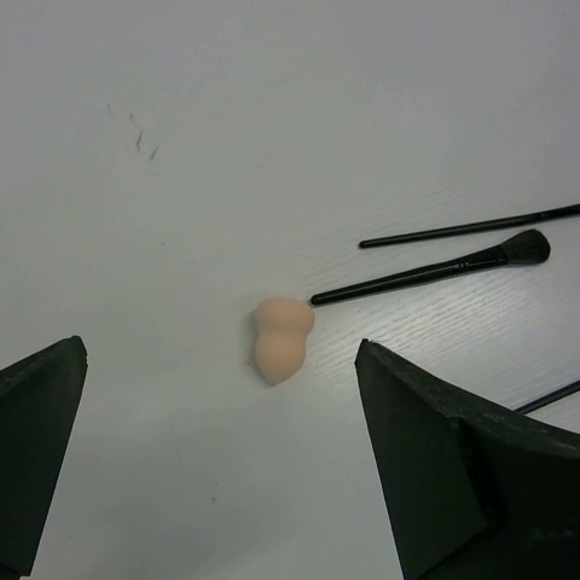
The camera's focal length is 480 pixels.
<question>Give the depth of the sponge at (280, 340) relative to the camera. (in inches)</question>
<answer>about 12.0 inches</answer>
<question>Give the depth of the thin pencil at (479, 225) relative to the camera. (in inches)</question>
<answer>about 13.4 inches</answer>
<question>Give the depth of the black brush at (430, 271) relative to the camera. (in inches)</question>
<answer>about 13.1 inches</answer>
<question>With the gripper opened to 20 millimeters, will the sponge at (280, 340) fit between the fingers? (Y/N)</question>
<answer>N</answer>
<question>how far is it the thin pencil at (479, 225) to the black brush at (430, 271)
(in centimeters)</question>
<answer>about 5.2 centimeters</answer>
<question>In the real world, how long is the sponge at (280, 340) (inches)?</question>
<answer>about 2.2 inches</answer>
